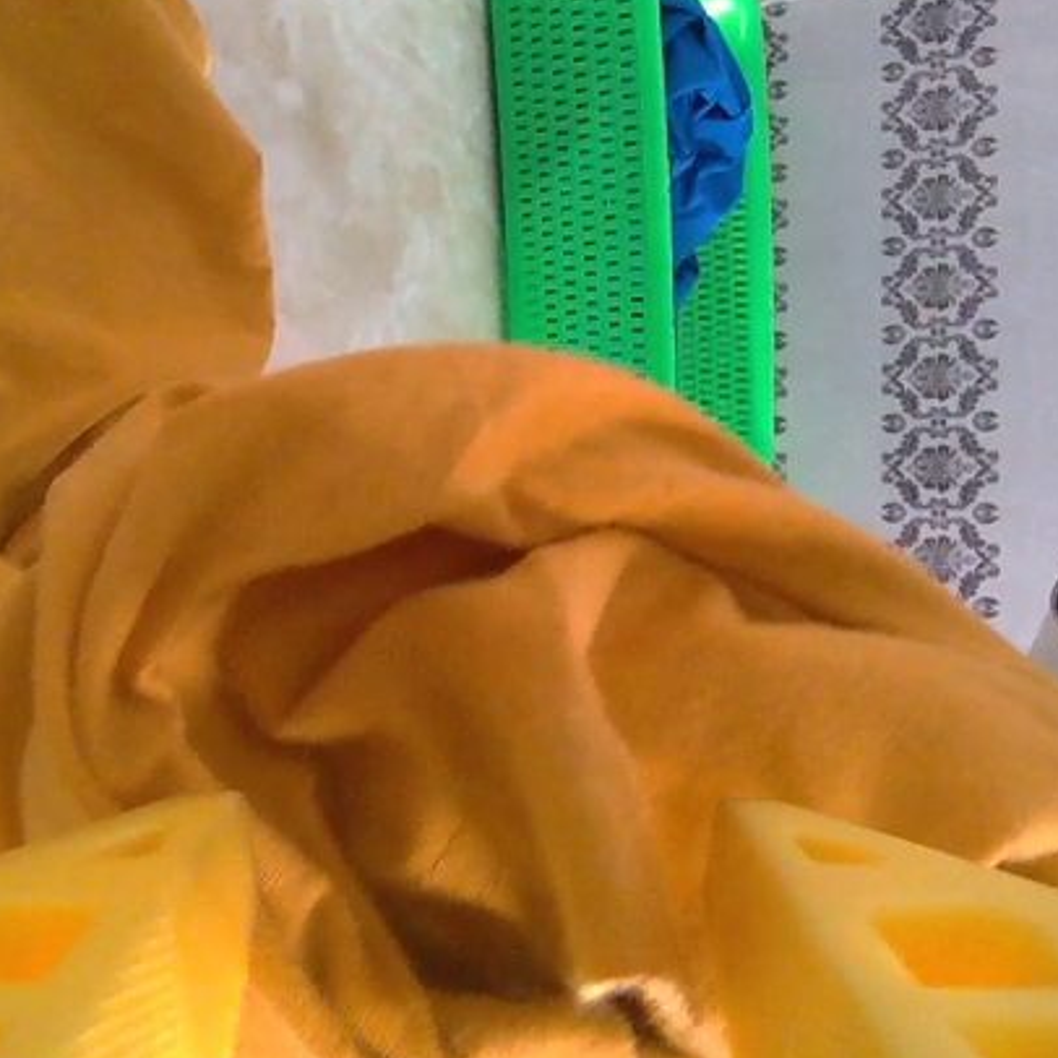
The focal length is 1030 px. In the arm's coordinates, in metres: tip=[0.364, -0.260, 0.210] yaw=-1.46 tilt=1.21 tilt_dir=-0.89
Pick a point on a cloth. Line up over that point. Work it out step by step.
Cloth: pixel (486, 686)
Spot straight below the gripper: (158, 801)
Error right in the picture ≈ 0.010 m
Error up in the picture ≈ 0.013 m
Picture right, in the arm's axes = (cos(yaw), sin(yaw)) = (cos(-1.46), sin(-1.46)) = (0.111, -0.994)
Picture up, in the arm's axes = (-sin(yaw), cos(yaw)) = (0.994, 0.111)
Move = error right * picture right + error up * picture up = 0.010 * (0.111, -0.994) + 0.013 * (0.994, 0.111) = (0.014, -0.008) m
New position = tip + move = (0.364, -0.260) + (0.014, -0.008) = (0.378, -0.268) m
Length of the move = sqrt(0.014^2 + (-0.008)^2) = 0.016 m
Lined up already (within 0.02 m)? 0.016 < 0.02, so yes
